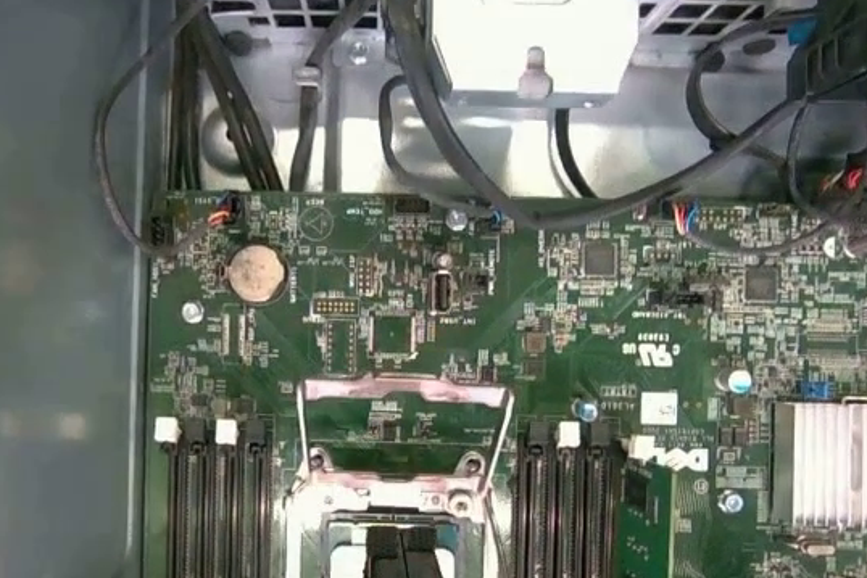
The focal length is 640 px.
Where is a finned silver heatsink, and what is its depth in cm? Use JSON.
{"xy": [829, 445], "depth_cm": 21.3}
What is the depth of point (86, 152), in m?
0.185
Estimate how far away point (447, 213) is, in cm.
23.0
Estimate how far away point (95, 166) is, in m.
0.191
